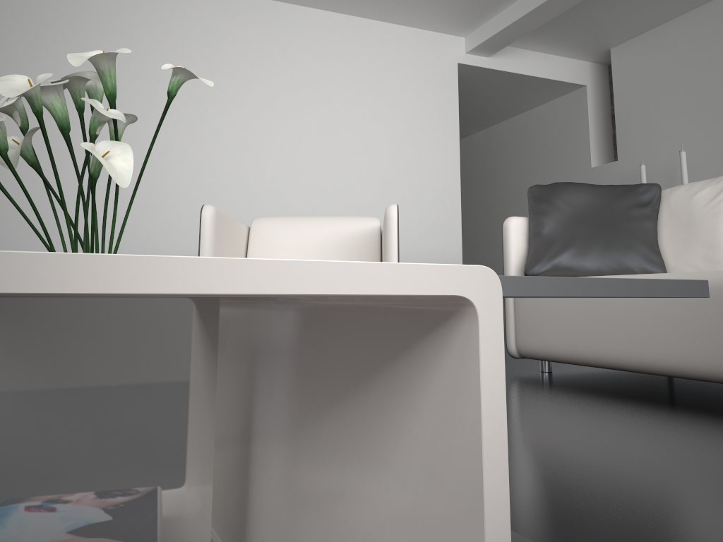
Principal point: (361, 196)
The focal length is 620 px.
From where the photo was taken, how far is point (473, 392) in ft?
1.03

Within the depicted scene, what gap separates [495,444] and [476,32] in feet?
16.8

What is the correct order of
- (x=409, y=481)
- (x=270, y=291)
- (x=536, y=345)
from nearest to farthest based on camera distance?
(x=270, y=291), (x=409, y=481), (x=536, y=345)

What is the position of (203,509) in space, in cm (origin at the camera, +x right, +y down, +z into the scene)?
(-15, 30, 59)

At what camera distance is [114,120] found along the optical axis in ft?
4.15

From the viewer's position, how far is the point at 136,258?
0.25m

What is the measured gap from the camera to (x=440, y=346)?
13.5 inches

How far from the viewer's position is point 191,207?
4.18 metres

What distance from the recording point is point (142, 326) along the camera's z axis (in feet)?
1.95

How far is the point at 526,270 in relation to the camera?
2.59 m

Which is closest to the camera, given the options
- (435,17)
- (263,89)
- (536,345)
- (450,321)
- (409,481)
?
(450,321)

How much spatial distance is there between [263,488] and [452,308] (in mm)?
378

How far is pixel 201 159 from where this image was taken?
14.0ft

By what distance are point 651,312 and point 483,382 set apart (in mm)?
1940

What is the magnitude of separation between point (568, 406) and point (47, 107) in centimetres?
153

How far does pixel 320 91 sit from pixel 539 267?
2601mm

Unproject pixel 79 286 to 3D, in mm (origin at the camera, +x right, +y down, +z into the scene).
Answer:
(-107, 34, 237)

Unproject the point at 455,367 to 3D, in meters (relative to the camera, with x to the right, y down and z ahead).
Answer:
(0.05, 0.09, 0.33)

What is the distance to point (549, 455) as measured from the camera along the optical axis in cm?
120

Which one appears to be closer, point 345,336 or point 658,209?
point 345,336

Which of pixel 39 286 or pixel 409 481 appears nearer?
pixel 39 286

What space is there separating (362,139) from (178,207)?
147 centimetres

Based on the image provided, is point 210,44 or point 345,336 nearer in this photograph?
point 345,336
